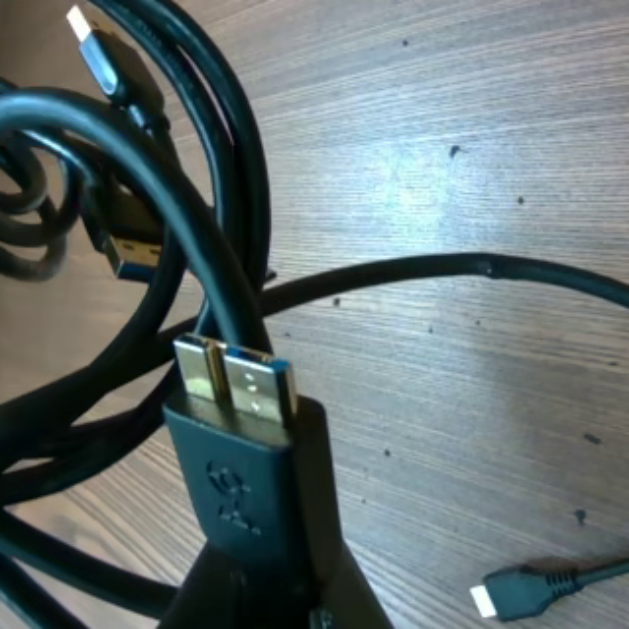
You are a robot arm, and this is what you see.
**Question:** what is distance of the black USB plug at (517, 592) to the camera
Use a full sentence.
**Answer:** From where the picture was taken, the black USB plug at (517, 592) is about 28.2cm away.

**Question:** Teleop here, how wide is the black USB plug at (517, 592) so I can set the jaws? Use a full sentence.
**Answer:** The true width of the black USB plug at (517, 592) is 2.1cm.

